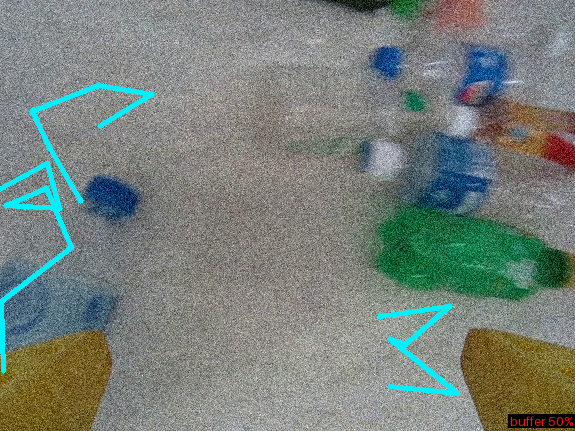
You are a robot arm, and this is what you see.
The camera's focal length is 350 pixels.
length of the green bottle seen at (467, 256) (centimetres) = 14.6
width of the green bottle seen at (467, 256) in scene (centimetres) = 5.5
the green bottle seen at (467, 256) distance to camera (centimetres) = 23.8
